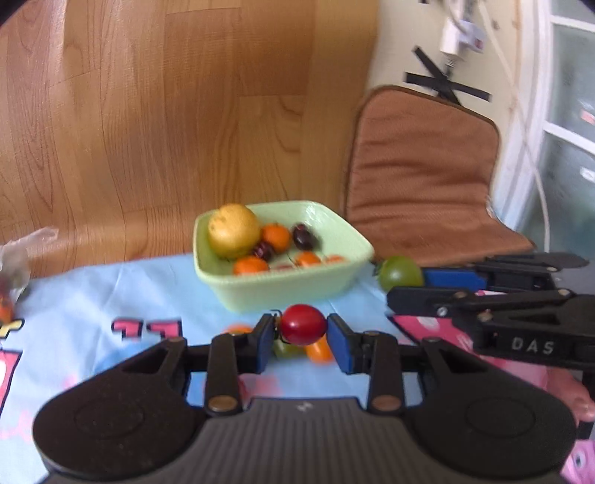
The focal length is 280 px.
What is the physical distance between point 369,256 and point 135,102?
320 millimetres

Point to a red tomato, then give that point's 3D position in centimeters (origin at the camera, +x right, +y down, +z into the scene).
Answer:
(303, 324), at (-0.1, 3.6, 14.3)

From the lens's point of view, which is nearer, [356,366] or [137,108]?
[356,366]

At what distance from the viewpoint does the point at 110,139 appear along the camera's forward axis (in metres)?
0.26

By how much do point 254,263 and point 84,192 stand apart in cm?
27.4

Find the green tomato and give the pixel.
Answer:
(400,273)

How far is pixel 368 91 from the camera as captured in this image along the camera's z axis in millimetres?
340

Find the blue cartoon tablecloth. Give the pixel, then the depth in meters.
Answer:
[93, 297], 0.247 meters

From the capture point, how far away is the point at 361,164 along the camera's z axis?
1.274ft

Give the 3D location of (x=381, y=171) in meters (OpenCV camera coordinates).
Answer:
(0.119, -0.130, 0.401)

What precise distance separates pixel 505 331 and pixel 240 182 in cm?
35.0

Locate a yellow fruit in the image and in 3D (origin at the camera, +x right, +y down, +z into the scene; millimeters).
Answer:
[234,229], at (-78, -29, 303)

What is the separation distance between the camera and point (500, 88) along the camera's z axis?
0.39 m

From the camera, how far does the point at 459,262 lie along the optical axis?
336 mm

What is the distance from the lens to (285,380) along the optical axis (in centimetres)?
19.7

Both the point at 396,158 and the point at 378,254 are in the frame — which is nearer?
the point at 378,254

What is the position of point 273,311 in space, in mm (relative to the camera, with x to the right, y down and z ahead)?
(-29, 52, 257)

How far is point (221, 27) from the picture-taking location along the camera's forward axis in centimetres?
22.5

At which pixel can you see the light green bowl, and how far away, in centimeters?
(282,288), 24.1 centimeters

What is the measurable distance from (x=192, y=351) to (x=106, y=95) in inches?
12.97

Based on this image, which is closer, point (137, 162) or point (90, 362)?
point (90, 362)

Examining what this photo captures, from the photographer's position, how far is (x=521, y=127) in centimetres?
42.4

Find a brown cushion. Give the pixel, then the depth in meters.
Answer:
[424,186], 0.439 meters
